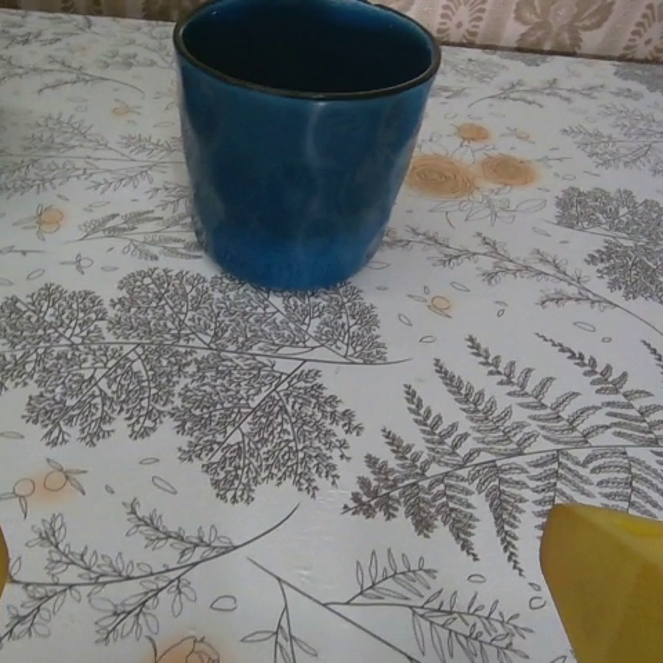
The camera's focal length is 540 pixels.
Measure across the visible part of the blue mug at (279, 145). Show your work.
Physical size ≈ 7.9 cm
Edge pixels: (184, 145), (413, 145)
Size in pixels = 413 − 184 = 229 px
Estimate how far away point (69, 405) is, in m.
0.181
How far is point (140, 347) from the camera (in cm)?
19.8
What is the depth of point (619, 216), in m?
0.269
